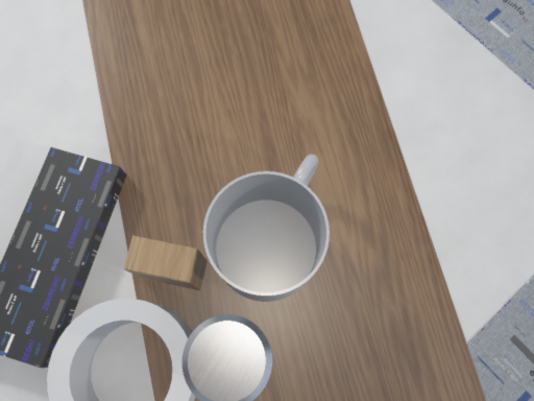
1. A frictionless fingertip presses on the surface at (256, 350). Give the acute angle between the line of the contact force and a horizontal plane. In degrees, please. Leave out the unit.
90
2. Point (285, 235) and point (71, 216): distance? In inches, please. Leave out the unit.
7.2
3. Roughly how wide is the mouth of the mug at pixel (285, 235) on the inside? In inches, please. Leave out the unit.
3.5
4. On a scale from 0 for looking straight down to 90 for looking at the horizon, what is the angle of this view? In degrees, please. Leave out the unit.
15
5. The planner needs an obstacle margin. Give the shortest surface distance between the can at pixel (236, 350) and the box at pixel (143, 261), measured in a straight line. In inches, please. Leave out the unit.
1.4
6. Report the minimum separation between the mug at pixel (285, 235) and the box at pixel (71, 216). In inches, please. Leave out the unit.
3.8
